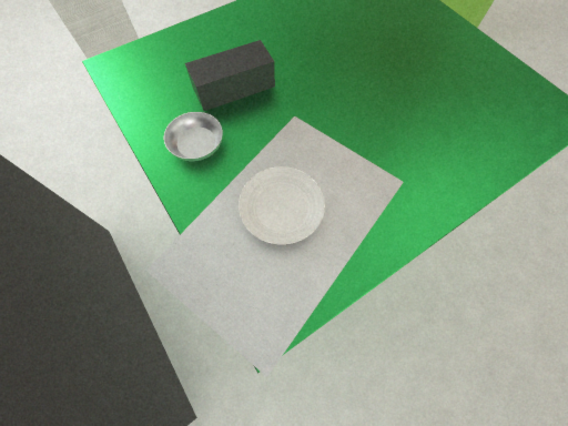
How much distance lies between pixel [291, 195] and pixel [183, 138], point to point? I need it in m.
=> 0.27
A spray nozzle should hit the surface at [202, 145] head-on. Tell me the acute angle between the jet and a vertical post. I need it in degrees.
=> 0
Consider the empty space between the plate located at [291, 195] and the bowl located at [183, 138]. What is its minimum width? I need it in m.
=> 0.10
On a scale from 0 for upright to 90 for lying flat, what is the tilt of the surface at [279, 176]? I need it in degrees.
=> 58
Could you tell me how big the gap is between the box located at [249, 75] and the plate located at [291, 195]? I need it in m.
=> 0.22
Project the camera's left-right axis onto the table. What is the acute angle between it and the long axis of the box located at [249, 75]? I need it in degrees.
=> 25
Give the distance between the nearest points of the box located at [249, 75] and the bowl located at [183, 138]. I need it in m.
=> 0.03
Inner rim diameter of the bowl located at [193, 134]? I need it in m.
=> 0.12
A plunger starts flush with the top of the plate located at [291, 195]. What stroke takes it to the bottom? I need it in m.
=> 0.02
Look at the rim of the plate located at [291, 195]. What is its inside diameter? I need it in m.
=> 0.16
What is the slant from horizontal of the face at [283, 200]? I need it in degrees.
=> 0
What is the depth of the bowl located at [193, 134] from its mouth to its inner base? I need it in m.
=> 0.03
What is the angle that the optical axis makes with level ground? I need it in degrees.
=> 66
